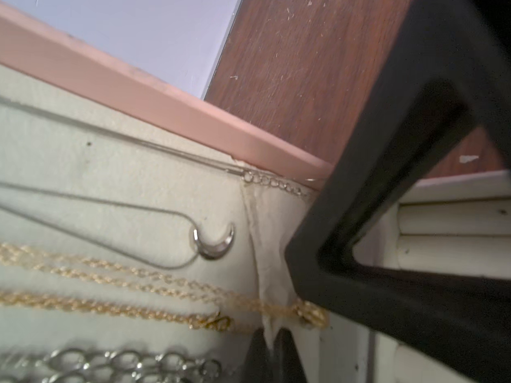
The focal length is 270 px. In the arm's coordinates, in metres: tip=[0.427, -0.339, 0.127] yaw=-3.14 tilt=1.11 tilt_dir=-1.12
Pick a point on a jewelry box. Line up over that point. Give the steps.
Jewelry box: pixel (111, 76)
Where the gripper would land: (280, 331)
Gap right in the picture ≈ 0.002 m
Gap up in the picture ≈ 0.059 m
Picture right, in the arm's axes = (cos(yaw), sin(yaw)) = (cos(-3.14), sin(-3.14)) = (-1.000, -0.002)
Picture up, in the arm's axes = (-sin(yaw), cos(yaw)) = (0.002, -1.000)
Move = gap right * picture right + gap up * picture up = 0.002 * (-1.000, -0.002) + 0.059 * (0.002, -1.000) = (-0.002, -0.059) m
Target = tip + move = (0.427, -0.339) + (-0.002, -0.059) = (0.425, -0.398) m
Distance to move = sqrt((-0.002)^2 + (-0.059)^2) = 0.059 m
Lined up before the move (within 0.02 m)? 0.059 >= 0.02, so no
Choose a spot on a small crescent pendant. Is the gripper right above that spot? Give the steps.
Small crescent pendant: pixel (214, 246)
Where the gripper would land: (280, 331)
Gap right in the picture ≈ -0.005 m
Gap up in the picture ≈ 0.024 m
Picture right, in the arm's axes = (cos(yaw), sin(yaw)) = (cos(-3.14), sin(-3.14)) = (-1.000, -0.002)
Picture up, in the arm's axes = (-sin(yaw), cos(yaw)) = (0.002, -1.000)
Move = gap right * picture right + gap up * picture up = -0.005 * (-1.000, -0.002) + 0.024 * (0.002, -1.000) = (0.005, -0.024) m
Target = tip + move = (0.427, -0.339) + (0.005, -0.024) = (0.432, -0.363) m
Distance to move = sqrt(0.005^2 + (-0.024)^2) = 0.025 m
Lined up (within 0.02 m)? 0.025 >= 0.02, so no
